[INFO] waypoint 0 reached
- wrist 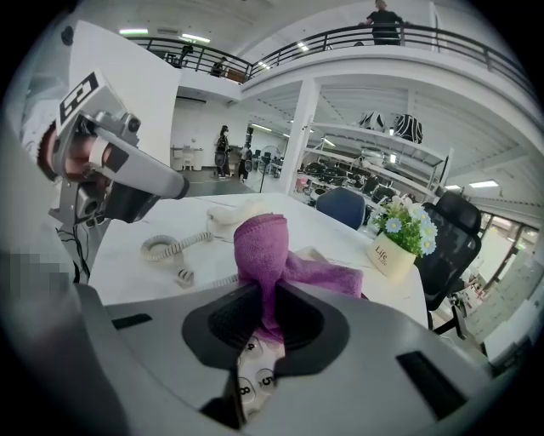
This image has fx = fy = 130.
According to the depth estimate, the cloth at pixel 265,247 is ten centimetres from the camera.
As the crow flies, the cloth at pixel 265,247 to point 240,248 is two centimetres.
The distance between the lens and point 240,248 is ten centimetres.
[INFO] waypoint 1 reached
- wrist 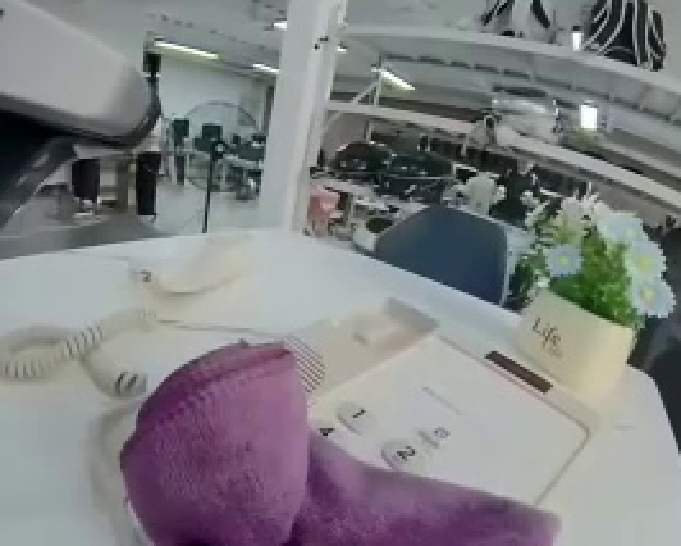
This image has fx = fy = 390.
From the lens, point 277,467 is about nine centimetres away.
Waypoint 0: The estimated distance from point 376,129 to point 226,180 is three hundred sixty-three centimetres.
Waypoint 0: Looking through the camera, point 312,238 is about thirty-four centimetres away.
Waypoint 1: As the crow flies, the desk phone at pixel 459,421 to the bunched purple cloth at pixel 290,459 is eleven centimetres.
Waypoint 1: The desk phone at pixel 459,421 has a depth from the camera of seventeen centimetres.
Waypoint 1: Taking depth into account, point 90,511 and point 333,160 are two hundred twenty-six centimetres apart.
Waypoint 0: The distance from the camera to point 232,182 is three hundred fifty-four centimetres.
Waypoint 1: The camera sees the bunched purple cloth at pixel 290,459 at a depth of nine centimetres.
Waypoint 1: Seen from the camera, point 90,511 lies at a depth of twelve centimetres.
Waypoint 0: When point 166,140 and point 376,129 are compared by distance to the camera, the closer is point 376,129.
